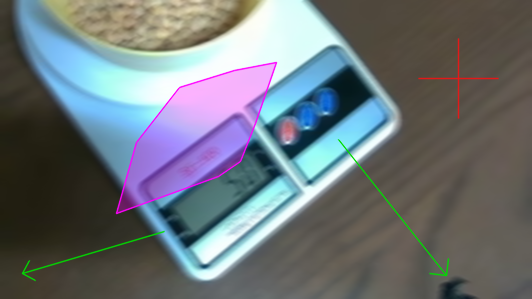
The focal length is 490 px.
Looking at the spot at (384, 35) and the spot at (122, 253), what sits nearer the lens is the spot at (122, 253).
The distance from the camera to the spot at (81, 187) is 10.2 inches.
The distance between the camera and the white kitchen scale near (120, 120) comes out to 9.9 inches.
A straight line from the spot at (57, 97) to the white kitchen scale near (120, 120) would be 1.5 inches long.
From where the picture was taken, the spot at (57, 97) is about 9.9 inches away.
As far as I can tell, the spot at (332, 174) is 10.8 inches from the camera.
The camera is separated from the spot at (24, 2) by 9.6 inches.
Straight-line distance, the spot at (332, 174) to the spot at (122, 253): 4.8 inches.
